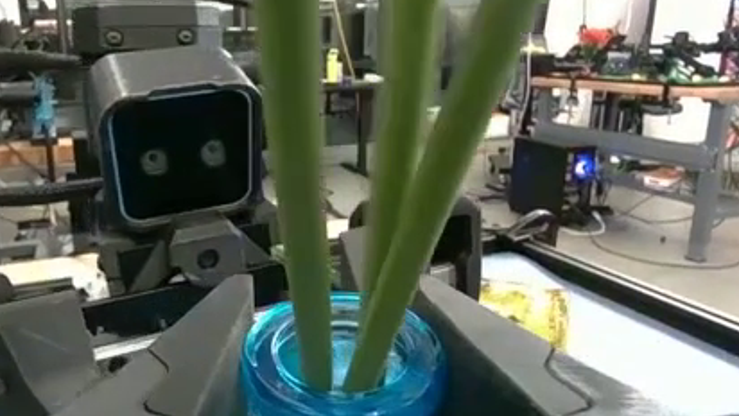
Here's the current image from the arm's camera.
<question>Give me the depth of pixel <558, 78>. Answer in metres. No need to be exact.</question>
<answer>3.64 metres</answer>
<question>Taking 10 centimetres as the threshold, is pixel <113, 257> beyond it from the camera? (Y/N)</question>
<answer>Y</answer>
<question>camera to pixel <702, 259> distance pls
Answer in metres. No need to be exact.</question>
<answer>3.03 metres</answer>
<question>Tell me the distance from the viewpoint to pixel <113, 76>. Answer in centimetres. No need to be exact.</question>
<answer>16 centimetres</answer>
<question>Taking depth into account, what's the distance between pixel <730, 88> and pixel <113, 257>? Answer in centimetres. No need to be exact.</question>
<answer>325 centimetres</answer>
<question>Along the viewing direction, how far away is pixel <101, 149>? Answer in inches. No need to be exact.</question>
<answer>6 inches</answer>
